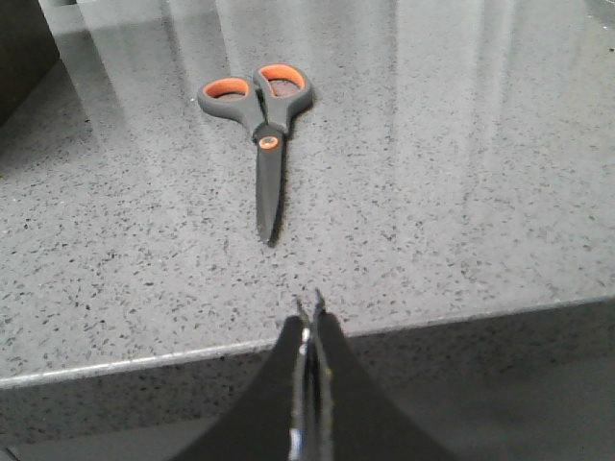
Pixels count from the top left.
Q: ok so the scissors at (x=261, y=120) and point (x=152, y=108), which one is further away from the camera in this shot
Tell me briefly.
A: Point (x=152, y=108) sits farther back.
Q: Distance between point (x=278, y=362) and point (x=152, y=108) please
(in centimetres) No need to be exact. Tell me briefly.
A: Around 29 centimeters, point to point.
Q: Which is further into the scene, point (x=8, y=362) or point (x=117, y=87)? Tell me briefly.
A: Farther: point (x=117, y=87)
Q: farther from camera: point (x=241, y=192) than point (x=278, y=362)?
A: yep
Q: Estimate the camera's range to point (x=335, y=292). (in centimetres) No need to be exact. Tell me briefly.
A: 18 centimeters, roughly.
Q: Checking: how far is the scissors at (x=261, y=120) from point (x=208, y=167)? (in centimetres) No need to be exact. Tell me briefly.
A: Best guess: 5 centimeters.
